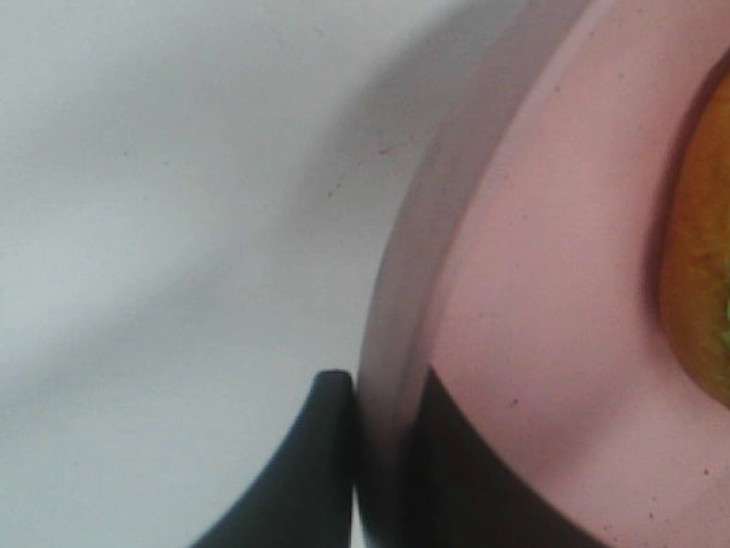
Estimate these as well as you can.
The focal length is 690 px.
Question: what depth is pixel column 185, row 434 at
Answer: 217 millimeters

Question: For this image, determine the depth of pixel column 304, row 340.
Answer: 225 millimeters

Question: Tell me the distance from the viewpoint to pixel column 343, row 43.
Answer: 197 millimeters

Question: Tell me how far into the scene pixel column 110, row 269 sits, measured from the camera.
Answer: 188 millimeters

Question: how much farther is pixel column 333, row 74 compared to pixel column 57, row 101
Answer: 31 millimeters

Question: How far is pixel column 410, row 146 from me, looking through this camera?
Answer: 220 millimeters

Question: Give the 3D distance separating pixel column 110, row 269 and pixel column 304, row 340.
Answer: 66 millimeters

